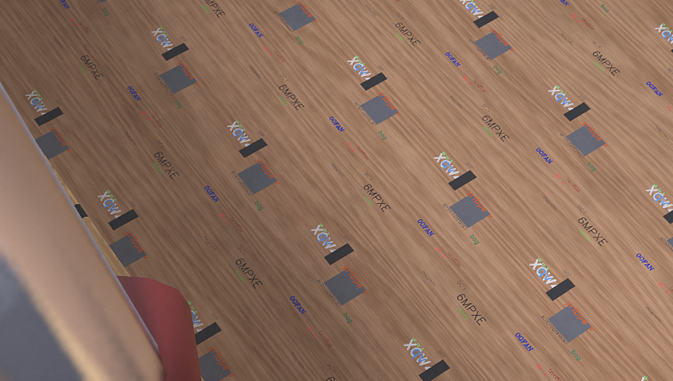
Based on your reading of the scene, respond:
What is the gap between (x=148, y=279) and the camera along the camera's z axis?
717 mm

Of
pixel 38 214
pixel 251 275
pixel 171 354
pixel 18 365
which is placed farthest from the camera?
pixel 251 275

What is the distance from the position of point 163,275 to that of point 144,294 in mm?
907

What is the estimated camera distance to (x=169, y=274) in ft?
5.283

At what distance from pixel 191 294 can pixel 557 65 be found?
590 mm

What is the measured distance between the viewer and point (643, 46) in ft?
5.967

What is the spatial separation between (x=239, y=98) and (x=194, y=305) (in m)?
0.310

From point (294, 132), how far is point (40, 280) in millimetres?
1197

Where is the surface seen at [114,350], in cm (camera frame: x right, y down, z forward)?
(-10.2, 7.4, 61.4)

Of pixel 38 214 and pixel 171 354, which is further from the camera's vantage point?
pixel 171 354

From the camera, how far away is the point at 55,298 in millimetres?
553

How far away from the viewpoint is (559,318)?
1.587 m

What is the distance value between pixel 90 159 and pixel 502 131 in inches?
20.91

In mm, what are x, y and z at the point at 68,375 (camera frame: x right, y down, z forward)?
(-120, 83, 597)

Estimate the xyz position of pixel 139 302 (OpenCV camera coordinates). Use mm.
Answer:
(-104, 59, 706)

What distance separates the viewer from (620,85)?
1.781 metres

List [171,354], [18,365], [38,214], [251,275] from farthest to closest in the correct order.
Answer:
[251,275] → [171,354] → [18,365] → [38,214]

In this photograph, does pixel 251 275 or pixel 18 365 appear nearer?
pixel 18 365

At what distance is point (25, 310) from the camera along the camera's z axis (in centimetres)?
54.4

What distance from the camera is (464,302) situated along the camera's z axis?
159.7 cm

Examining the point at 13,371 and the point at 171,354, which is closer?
the point at 13,371

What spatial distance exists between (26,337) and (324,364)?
100.7 centimetres

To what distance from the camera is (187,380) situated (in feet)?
2.301
